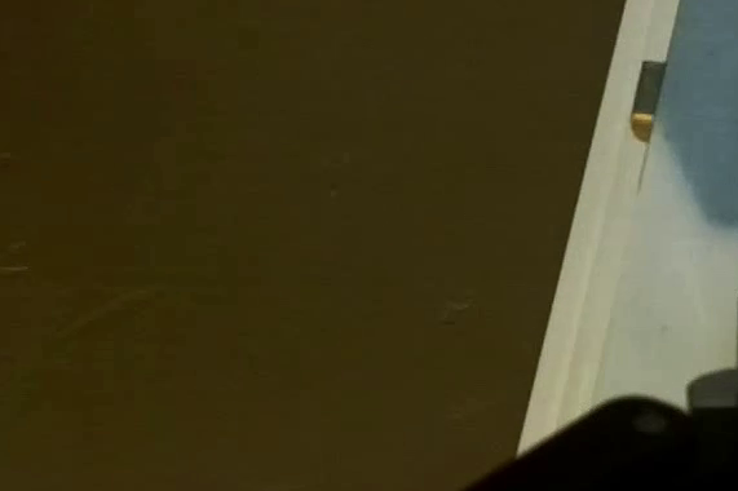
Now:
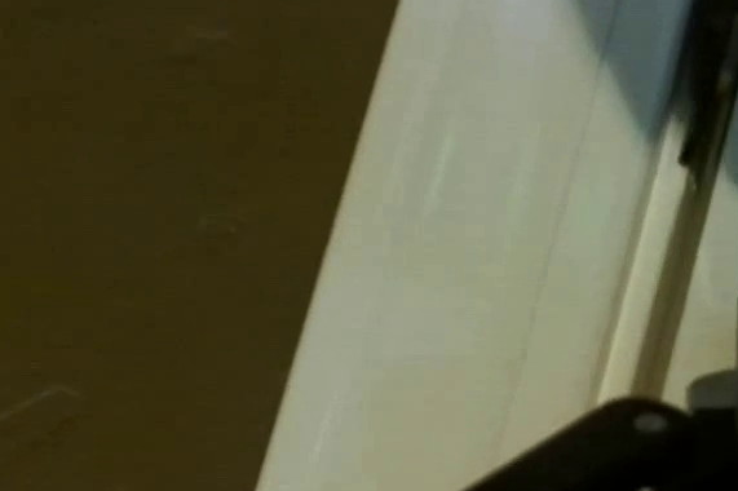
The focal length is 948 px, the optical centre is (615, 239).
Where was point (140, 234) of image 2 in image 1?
[417, 422]
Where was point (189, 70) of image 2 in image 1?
[443, 320]
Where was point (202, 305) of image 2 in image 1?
[454, 463]
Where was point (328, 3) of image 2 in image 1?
[521, 270]
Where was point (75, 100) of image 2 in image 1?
[380, 345]
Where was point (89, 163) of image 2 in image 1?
[388, 381]
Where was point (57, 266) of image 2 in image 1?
[371, 446]
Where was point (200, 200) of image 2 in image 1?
[451, 398]
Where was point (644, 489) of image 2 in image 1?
on the gripper
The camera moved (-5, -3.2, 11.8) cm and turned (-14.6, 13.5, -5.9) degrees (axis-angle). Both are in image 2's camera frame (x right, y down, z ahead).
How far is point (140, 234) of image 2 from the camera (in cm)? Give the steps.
Same point in image 1: (417, 422)
Lens distortion: small
Without the rotation = (417, 422) rotated by (14.6, -13.5, 5.9) degrees = (164, 147)
Parallax in y = 147 - 234 = -87 px
Pixels from centre = 147 - 239 = -92 px
Depth = (focal length × move down - pixels from centre × move ahead) / parallax = (948 × (-3.2) - (-92) × 11.8) / (-87) = (-3033.6 - (-1085.6)) / (-87) = -1948 / (-87) = 22.4 cm
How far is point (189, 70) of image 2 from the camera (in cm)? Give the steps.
Same point in image 1: (443, 320)
Lens distortion: small
Without the rotation = (443, 320) rotated by (14.6, -13.5, 5.9) degrees = (197, 40)
Parallax in y = 40 - 70 = -30 px
Pixels from centre = 40 - 239 = -199 px
Depth = (focal length × move down - pixels from centre × move ahead) / parallax = (948 × (-3.2) - (-199) × 11.8) / (-30) = (-3033.6 - (-2348.2)) / (-30) = -685.4 / (-30) = 22.8 cm
